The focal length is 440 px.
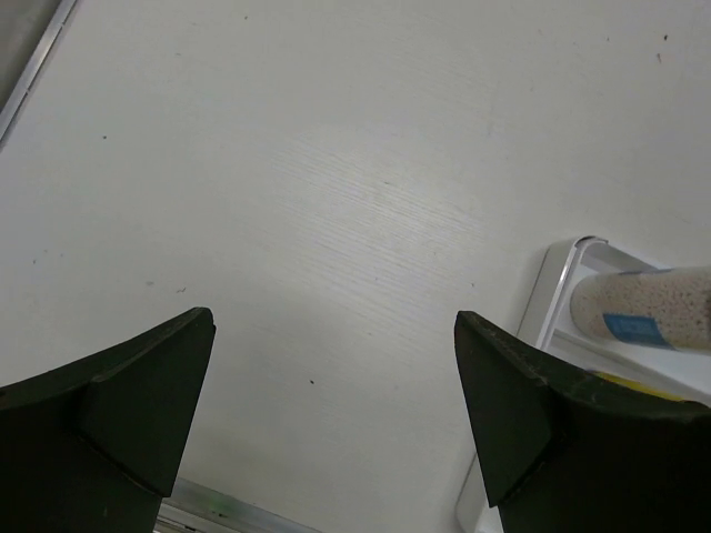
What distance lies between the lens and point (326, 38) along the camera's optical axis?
0.392 metres

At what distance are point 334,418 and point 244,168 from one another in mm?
226

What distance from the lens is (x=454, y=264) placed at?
15.24 inches

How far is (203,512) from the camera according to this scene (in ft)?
1.153

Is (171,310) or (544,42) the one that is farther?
(544,42)

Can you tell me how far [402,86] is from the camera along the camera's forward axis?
0.396 m

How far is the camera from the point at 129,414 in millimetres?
95

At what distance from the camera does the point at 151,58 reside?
0.375 metres

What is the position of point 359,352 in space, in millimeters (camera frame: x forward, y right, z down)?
(372, 10, 70)

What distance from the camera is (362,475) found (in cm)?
36.4

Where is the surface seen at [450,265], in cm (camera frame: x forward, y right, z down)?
(38.7, 9.2, -0.4)

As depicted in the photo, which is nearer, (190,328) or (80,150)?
(190,328)

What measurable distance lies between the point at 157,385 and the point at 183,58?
357 mm

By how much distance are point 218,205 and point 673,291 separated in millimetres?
342

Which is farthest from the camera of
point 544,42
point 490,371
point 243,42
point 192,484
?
point 544,42

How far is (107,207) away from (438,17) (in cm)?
34.3

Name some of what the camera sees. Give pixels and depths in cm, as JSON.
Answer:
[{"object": "shaker", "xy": [656, 312], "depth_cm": 29.3}]

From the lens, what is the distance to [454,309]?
384 mm
